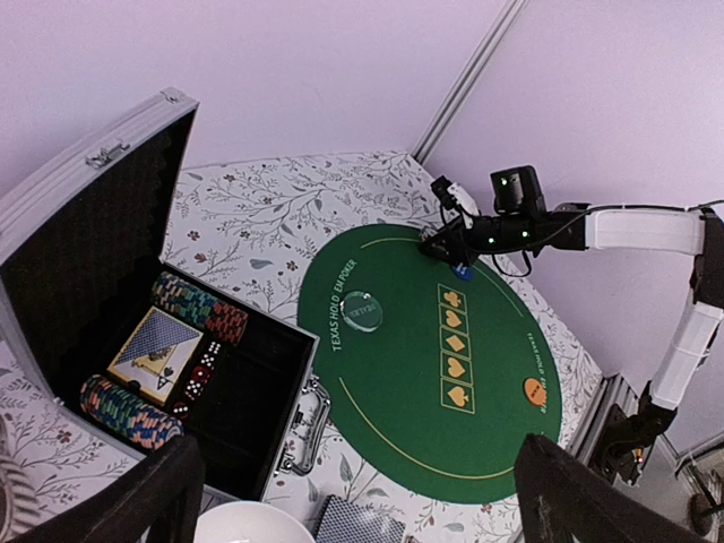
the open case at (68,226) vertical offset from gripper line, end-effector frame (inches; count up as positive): +1
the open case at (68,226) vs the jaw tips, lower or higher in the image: higher
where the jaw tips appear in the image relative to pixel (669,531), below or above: above
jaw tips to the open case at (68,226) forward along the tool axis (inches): 5
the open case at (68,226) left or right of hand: left
